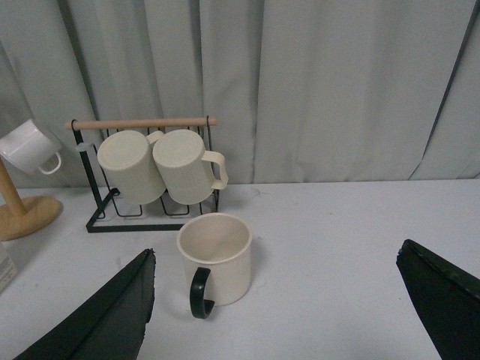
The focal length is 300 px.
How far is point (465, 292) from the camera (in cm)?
7.2
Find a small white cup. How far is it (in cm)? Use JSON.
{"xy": [125, 159], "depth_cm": 41.5}
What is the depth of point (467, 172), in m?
0.628
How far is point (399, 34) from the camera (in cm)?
47.2
